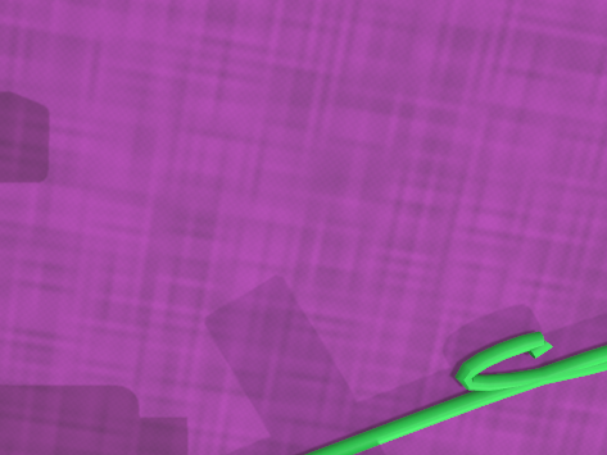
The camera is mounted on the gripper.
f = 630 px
Input: What's the depth of pixel (249, 454) in this frame, in centimetres? Leave out the unit.
Output: 22.2
Input: How far is pixel (249, 454) away from pixel (186, 258), in centimetres? Leave out the unit.
Output: 7.4
Input: How far is pixel (75, 248) from me, looking through this camera, in centimetres? Leave out the unit.
Output: 20.4
Input: Is it more than 39 cm from the camera to pixel (157, 353)? (Y/N)
Output: N.
Input: camera to pixel (277, 392) distance pls
(Unit: centimetres) Leave out the unit.
Output: 22.0
Input: What's the z-distance of pixel (163, 235) from the camera, in centimetres? Leave out the unit.
Output: 20.8
Input: Compute the norm of the vector from pixel (163, 235) to pixel (277, 392). (Unit: centimetres) Leave out the unit.
Output: 6.8
Input: From this vantage point, how far off is pixel (339, 276), in centimetres? Leave out the unit.
Output: 21.7
